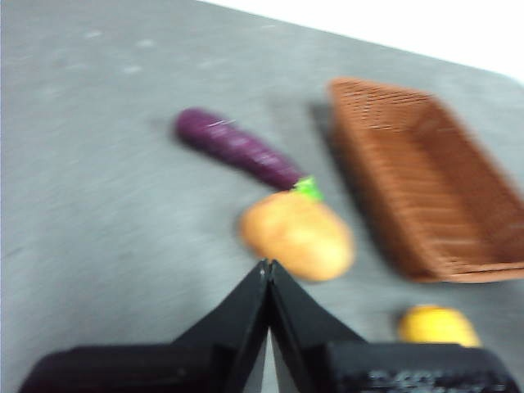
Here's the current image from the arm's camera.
what length is the eggplant
Report lengths in cm. Leave out the unit. 13.8
Let me know the depth of the potato. Report lengths in cm. Leave out the unit. 28.2
Need the closer of the corn and the basket to the camera. corn
